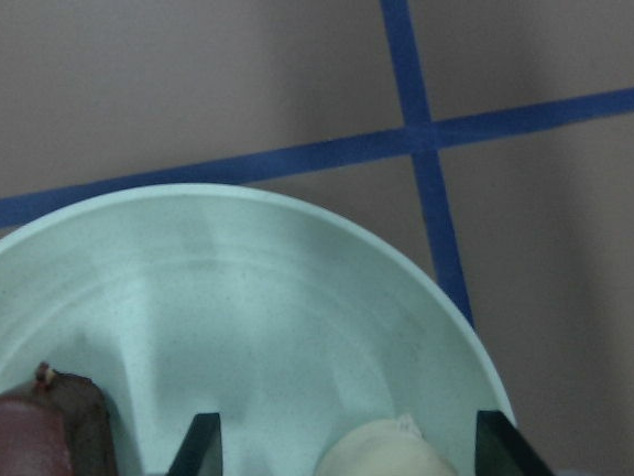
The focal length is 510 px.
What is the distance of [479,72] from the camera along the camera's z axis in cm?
18.7

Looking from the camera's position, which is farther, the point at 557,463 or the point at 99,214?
the point at 557,463

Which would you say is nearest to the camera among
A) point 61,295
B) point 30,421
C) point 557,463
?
point 30,421

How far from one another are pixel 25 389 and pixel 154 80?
106 mm

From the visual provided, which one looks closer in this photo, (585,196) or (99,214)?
(99,214)

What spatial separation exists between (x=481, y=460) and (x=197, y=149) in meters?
0.132

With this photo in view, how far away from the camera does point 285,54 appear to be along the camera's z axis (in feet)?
0.590

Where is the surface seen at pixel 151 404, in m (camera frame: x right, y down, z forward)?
(-0.055, 0.055, 0.167)

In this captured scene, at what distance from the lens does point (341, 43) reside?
0.182 metres

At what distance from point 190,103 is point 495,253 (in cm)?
12.0

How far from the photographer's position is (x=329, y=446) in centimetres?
17.1

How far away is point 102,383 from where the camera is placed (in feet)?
0.542

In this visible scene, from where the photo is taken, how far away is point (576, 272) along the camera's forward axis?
7.35 inches

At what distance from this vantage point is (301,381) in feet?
0.563

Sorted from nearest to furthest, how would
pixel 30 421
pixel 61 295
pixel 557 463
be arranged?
pixel 30 421 < pixel 61 295 < pixel 557 463

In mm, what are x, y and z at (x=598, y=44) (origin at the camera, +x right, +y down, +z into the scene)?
(105, -72, 192)

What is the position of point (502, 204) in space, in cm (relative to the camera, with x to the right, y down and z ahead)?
(6.7, -1.2, 18.5)

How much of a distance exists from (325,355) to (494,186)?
86 mm

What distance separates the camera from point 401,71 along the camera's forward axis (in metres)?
0.184

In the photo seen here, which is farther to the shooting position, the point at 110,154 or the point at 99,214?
the point at 110,154

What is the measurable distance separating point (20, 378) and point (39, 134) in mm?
80

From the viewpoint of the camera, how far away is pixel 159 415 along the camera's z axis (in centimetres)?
16.7

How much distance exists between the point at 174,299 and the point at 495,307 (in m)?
0.112
